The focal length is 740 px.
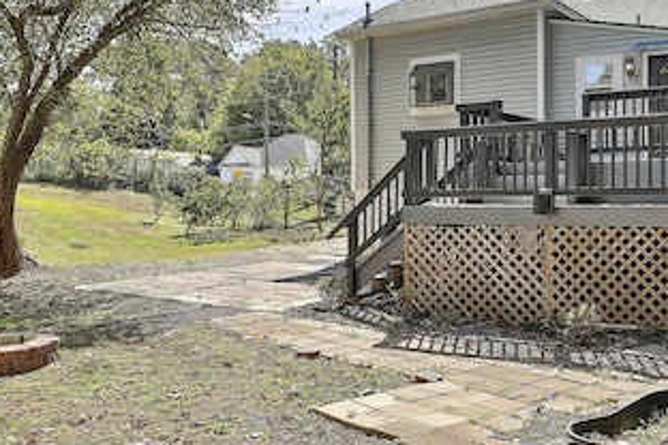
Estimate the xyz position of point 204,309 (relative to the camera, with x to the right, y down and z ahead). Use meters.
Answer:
(-1.37, 0.93, 8.14)

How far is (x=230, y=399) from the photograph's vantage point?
4701 mm

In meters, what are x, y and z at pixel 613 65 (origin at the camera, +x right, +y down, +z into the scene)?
(5.10, -2.87, 12.96)

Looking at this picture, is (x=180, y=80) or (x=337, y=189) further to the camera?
(x=337, y=189)

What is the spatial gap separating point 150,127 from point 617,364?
863cm

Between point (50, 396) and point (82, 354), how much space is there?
50.3 inches

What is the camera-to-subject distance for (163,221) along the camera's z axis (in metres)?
26.0

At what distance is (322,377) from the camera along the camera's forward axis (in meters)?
5.23

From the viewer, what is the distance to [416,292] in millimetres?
7654

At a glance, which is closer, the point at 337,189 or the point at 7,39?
the point at 7,39

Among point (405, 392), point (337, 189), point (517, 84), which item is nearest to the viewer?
point (405, 392)

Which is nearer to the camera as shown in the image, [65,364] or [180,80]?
[65,364]

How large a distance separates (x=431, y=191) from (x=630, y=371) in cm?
299

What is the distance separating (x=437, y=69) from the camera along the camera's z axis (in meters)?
15.2

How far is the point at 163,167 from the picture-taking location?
2819 centimetres

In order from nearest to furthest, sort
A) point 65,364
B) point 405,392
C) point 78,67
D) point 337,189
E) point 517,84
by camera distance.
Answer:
1. point 405,392
2. point 65,364
3. point 78,67
4. point 517,84
5. point 337,189

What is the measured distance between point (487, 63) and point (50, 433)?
12154 millimetres

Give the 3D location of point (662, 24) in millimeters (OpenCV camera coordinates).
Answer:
(6359, -3831, 13641)

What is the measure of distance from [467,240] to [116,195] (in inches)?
923

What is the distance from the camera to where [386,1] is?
59.0ft

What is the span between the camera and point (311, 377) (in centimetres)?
524

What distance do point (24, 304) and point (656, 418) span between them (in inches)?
286

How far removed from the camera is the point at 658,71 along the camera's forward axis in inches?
487
